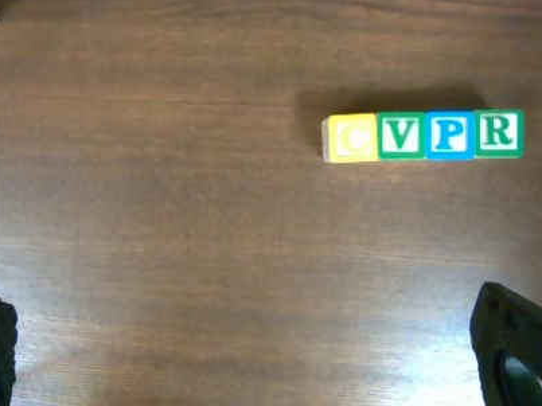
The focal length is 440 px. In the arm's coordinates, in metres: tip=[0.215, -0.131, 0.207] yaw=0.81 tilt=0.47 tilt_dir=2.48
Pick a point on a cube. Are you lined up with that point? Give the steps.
Cube: at (500, 129)
Where the gripper would land: (244, 216)
Error right in the picture ≈ 0.161 m
Error up in the picture ≈ 0.060 m
Picture right, in the arm's axes = (cos(yaw), sin(yaw)) = (cos(0.81), sin(0.81)) = (0.689, 0.724)
Picture up, in the arm's axes = (-sin(yaw), cos(yaw)) = (-0.724, 0.689)
Move = error right × picture right + error up × picture up = 0.161 × (0.689, 0.724) + 0.060 × (-0.724, 0.689) = (0.067, 0.158) m
Target = tip + move = (0.215, -0.131) + (0.067, 0.158) = (0.282, 0.027) m
Length of the move = √(0.067² + 0.158²) = 0.172 m
Lined up (within 0.02 m)? 0.172 ≥ 0.02, so no
